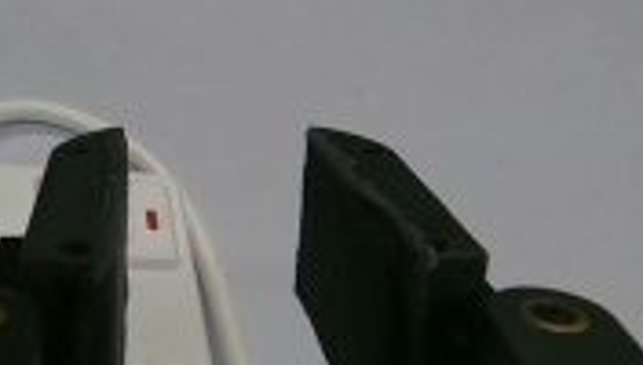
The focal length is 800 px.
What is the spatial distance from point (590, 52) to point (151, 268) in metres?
0.284

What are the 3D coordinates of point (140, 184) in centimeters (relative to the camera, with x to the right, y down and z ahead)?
(-5.2, 0.1, 22.2)

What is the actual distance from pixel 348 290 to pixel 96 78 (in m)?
0.203

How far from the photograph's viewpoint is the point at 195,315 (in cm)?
20.6

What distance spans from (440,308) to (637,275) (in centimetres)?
26.9

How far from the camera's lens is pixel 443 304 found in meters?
0.084

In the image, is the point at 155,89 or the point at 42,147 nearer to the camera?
the point at 42,147

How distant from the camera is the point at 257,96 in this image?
303 millimetres

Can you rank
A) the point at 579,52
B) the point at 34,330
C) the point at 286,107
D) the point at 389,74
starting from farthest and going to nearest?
the point at 579,52, the point at 389,74, the point at 286,107, the point at 34,330

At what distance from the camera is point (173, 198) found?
0.739 feet

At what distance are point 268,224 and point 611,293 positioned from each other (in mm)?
135

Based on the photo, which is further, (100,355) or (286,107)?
(286,107)

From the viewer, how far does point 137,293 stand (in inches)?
7.94

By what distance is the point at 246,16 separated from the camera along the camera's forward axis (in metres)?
0.330

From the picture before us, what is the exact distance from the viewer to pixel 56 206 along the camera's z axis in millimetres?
87

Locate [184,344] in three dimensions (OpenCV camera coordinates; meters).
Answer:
(-0.035, 0.041, 0.199)

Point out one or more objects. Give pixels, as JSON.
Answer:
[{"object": "cable", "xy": [228, 312]}]

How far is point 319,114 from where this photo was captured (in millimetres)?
311
